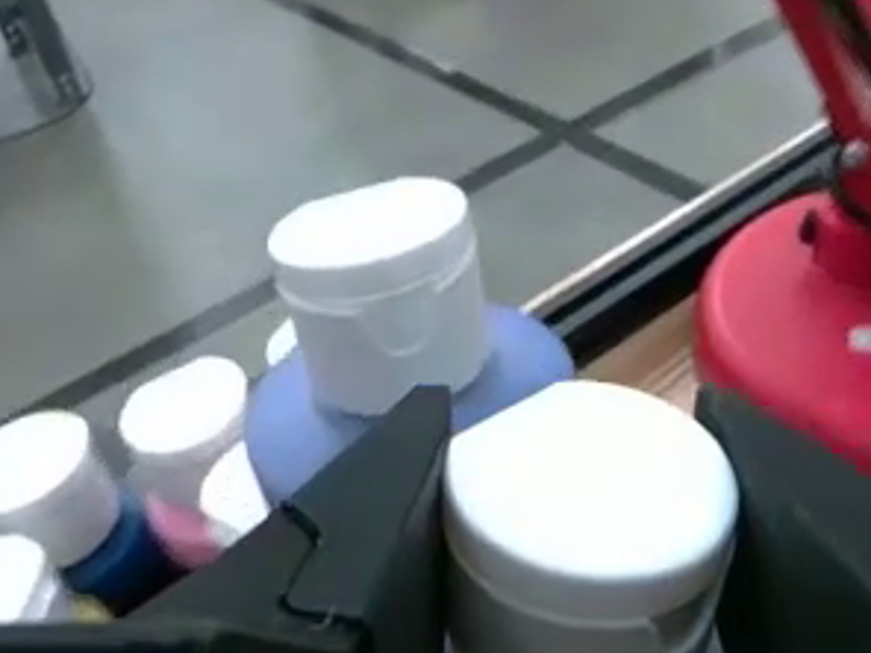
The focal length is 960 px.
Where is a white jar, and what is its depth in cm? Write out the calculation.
Location: (592, 498)
Edge pixels: (454, 561), (728, 561)
Size in pixels = 728 - 454 = 274 px
Real size ≈ 2.3 cm
Distance from the camera = focal length × real size / size in pixels = 960 × 2.3 / 274 = 8.1 cm
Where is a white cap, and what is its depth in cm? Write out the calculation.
Location: (39, 480)
Edge pixels: (5, 424), (71, 562)
Size in pixels = √((71 - 5)² + (562 - 424)²) = 153 px
Real size ≈ 3.2 cm
Distance from the camera = focal length × real size / size in pixels = 960 × 3.2 / 153 = 20.1 cm
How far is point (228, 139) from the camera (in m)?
2.407
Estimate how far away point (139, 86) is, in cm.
273.8
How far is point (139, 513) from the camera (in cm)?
20.0
